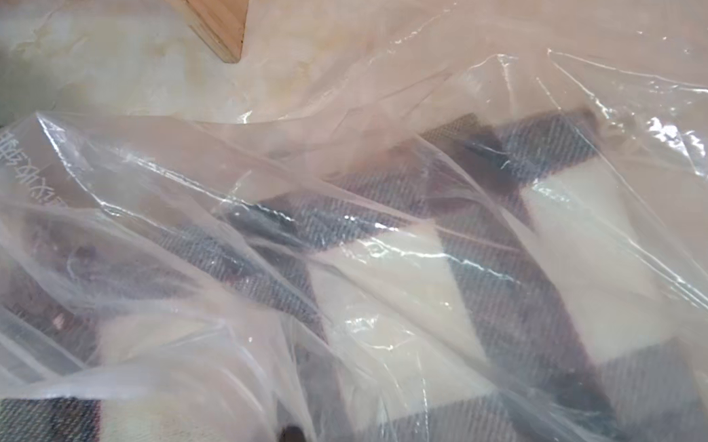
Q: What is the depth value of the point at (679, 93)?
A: about 29.3 centimetres
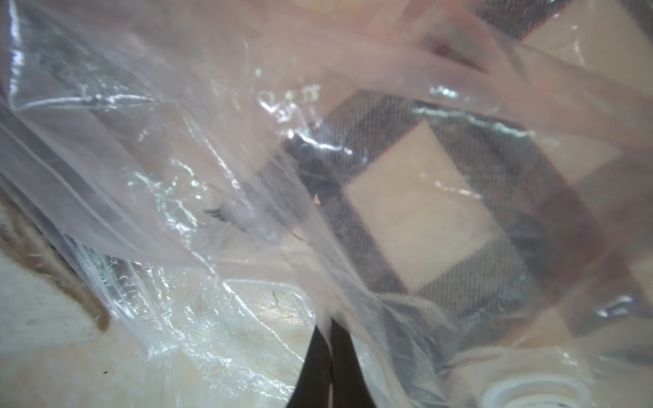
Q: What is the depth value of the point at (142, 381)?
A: about 25.0 centimetres
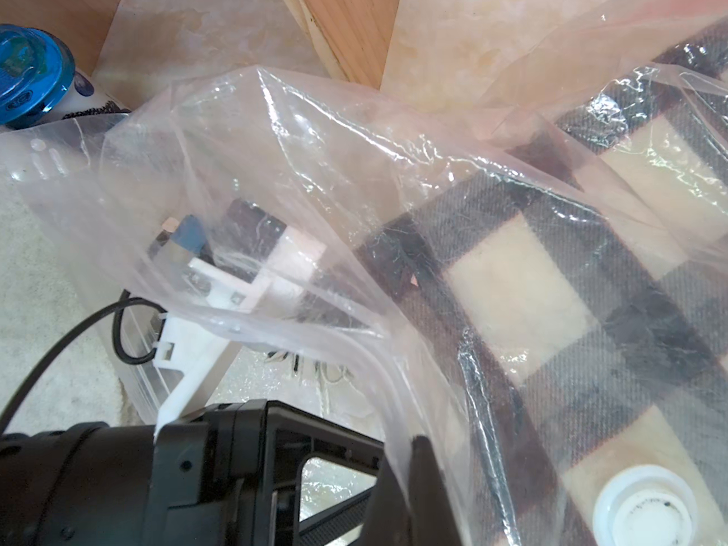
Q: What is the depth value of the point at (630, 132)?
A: about 24.1 centimetres
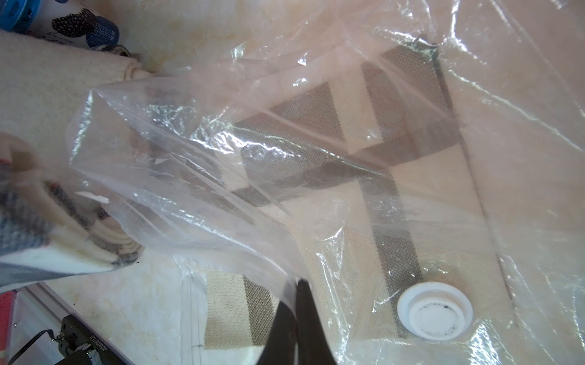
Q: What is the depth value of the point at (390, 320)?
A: about 20.1 centimetres
